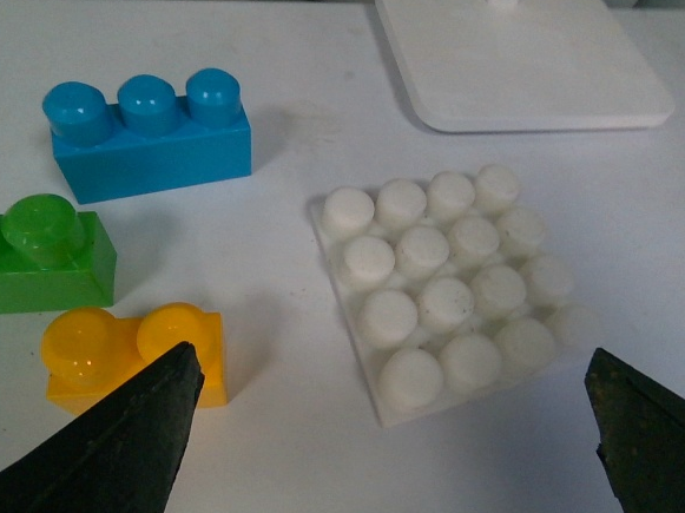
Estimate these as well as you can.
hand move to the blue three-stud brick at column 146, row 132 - left: 108 mm, up: 11 mm, forward: 158 mm
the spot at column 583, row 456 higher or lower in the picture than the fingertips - lower
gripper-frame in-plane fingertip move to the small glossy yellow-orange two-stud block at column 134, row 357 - left: 90 mm, down: 50 mm
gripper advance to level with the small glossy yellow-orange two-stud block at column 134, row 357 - 59 mm
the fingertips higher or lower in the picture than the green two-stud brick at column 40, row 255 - lower
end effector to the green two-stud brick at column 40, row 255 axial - 86 mm
